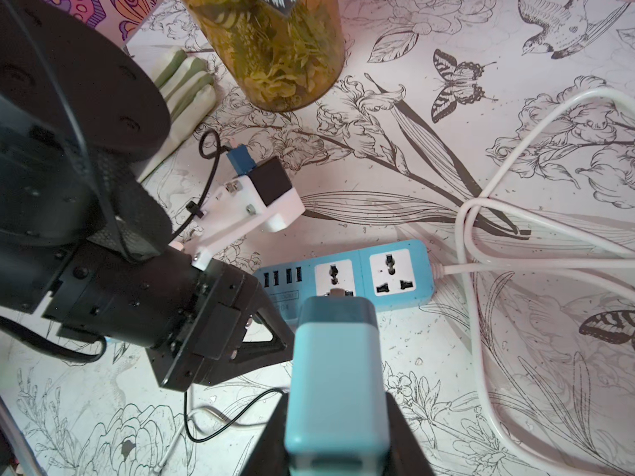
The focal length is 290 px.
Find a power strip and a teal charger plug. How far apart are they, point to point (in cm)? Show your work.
Power strip: at (383, 273), depth ≈ 23.8 cm
Teal charger plug: at (335, 435), depth ≈ 6.7 cm
Offset in the image plane ≈ 4.6 cm
Depth offset = 23.8 − 6.7 = 17.1 cm
Distance = √(offset in the image plane² + depth offset²) = √(4.6² + 17.1²) = 17.7 cm
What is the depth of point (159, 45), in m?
0.456
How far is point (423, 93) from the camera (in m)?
0.321
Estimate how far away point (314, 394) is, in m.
0.072
